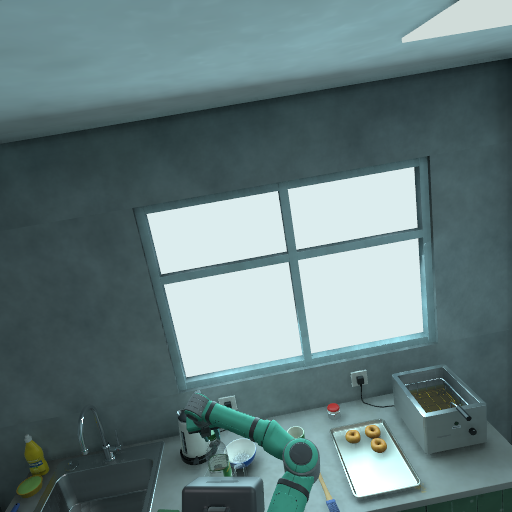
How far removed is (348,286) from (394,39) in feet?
4.06

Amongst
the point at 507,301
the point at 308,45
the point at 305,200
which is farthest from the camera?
the point at 507,301

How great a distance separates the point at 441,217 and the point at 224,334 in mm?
1195

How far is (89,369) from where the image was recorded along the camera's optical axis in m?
1.87

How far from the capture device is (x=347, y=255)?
75.12 inches

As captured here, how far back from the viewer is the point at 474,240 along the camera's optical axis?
186.2 cm

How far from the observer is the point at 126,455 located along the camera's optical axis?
1.92 meters

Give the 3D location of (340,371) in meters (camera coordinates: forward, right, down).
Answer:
(1.986, 0.435, 0.594)

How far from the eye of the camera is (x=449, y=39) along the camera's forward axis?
3.382 ft

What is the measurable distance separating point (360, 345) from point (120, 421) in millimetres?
1291

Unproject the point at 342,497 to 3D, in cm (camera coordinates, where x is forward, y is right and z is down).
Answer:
(150.5, 33.7, 94.1)

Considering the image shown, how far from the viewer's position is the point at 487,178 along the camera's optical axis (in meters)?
1.79

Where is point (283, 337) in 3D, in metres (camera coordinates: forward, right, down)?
(1.994, 0.142, 0.421)

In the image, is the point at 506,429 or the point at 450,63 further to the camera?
the point at 506,429

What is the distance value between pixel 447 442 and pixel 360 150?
1.29 m

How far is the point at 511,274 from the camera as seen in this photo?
1.92 metres

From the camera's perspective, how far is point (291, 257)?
6.008 ft

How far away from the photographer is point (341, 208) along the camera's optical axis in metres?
1.85

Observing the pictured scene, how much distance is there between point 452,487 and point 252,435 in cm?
87.6

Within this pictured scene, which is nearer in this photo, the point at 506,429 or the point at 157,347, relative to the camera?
the point at 157,347

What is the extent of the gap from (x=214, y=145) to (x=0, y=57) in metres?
1.11

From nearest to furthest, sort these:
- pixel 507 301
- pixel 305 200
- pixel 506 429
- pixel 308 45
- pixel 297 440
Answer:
pixel 308 45
pixel 297 440
pixel 305 200
pixel 507 301
pixel 506 429

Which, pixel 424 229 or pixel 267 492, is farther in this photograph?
pixel 424 229
